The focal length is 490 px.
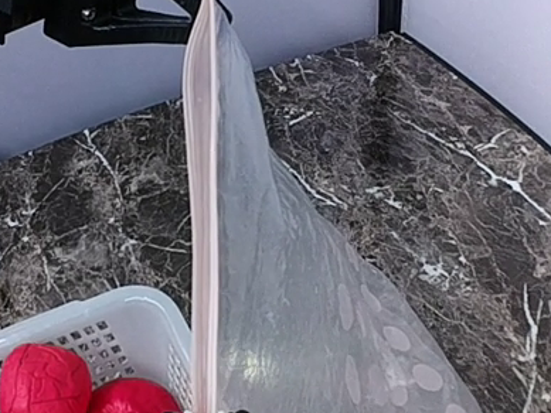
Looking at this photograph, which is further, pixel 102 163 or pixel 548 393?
pixel 102 163

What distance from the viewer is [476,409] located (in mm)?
349

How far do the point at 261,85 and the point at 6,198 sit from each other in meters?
0.375

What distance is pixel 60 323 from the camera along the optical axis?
0.305 meters

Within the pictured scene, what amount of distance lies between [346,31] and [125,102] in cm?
38.1

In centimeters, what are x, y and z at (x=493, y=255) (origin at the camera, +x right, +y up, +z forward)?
(21.8, -4.9, 45.2)

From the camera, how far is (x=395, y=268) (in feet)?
1.480

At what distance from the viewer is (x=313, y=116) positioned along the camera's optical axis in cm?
60.9

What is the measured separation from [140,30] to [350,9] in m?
0.624

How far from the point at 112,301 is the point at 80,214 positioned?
23.6 cm

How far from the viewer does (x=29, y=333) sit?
11.72 inches

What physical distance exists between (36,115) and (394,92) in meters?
0.507

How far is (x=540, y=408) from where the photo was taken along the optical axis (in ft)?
1.135

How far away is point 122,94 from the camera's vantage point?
2.221 ft

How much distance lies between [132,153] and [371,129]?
0.978 ft

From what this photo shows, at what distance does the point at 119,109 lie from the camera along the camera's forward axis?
69.2 cm

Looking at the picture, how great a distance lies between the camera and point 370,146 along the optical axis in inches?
22.31

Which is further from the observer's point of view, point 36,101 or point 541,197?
point 36,101

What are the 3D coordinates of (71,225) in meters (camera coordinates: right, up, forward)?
(-0.226, -0.023, 0.506)

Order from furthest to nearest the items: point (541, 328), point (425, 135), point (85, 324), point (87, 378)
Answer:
point (425, 135) > point (541, 328) > point (85, 324) > point (87, 378)

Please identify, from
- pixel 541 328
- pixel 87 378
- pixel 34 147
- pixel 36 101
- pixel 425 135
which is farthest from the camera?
pixel 34 147

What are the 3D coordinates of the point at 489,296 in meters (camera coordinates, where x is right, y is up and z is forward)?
(0.202, -0.084, 0.423)

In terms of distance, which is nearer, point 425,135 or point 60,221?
point 60,221
